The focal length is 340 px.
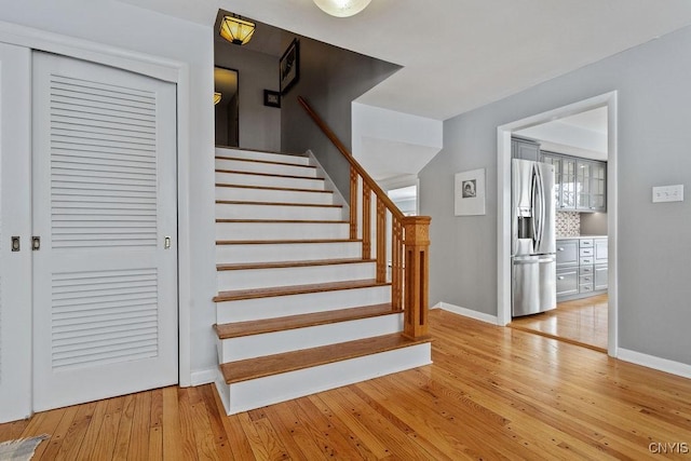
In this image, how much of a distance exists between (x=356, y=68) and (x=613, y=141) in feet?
8.24

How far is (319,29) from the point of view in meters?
2.52

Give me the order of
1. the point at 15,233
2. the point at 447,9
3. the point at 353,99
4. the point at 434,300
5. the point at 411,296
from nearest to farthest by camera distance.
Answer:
the point at 15,233, the point at 447,9, the point at 411,296, the point at 353,99, the point at 434,300

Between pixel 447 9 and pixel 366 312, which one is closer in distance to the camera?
pixel 447 9

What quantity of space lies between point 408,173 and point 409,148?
2.16 ft

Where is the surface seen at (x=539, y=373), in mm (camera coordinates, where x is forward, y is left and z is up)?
(2525, -1428, -1050)

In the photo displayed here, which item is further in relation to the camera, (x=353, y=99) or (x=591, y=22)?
(x=353, y=99)

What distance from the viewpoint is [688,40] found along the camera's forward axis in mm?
2436

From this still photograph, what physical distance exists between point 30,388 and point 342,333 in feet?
6.18

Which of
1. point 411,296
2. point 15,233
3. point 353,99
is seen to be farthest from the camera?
point 353,99

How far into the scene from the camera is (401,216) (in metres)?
2.79

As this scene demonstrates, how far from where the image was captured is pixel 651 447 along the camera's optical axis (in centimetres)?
166

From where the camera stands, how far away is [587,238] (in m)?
5.31

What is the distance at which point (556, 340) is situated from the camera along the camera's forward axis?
10.8 ft

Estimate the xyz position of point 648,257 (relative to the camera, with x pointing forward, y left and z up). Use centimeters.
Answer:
(263, -232, -21)

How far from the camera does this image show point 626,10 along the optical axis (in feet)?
7.34

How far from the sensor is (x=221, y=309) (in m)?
2.42

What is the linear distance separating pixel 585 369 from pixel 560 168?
3.66m

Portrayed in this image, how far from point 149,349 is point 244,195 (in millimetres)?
1727

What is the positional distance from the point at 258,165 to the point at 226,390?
2.69 meters

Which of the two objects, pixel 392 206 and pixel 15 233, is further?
pixel 392 206

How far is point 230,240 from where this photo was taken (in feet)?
9.95

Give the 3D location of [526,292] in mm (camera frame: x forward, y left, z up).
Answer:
(4066, -2146, -730)
